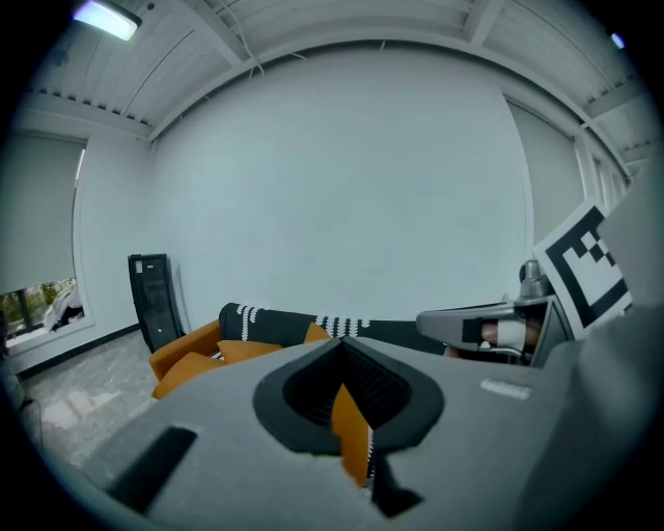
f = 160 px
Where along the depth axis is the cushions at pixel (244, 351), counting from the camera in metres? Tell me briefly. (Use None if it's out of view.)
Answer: It's roughly 0.562 m from the lens.
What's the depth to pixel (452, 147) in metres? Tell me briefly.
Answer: It's roughly 0.629 m from the lens.
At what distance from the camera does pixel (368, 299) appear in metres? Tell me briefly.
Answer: Around 0.842 m.
